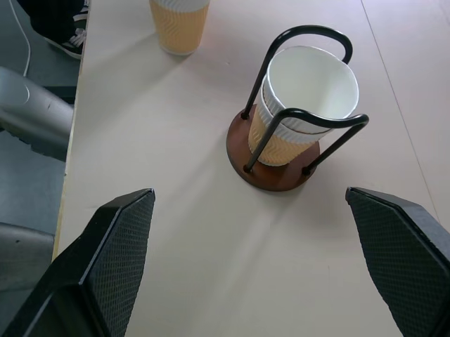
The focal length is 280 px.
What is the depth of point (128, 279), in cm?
7.5
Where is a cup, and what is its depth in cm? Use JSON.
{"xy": [178, 19], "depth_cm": 28.9}
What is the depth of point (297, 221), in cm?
28.4
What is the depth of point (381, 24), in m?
0.424
